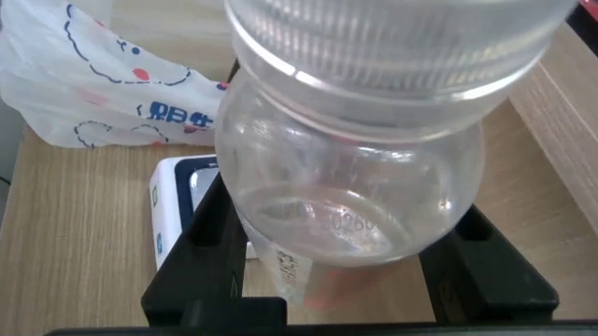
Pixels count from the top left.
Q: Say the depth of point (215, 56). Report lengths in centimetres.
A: 39.8
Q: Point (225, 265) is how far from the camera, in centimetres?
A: 7.7
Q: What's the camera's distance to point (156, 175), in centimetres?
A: 27.2
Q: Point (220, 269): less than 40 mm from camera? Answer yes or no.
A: no
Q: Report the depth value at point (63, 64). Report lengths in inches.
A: 9.4
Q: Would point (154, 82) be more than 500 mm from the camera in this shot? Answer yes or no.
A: no
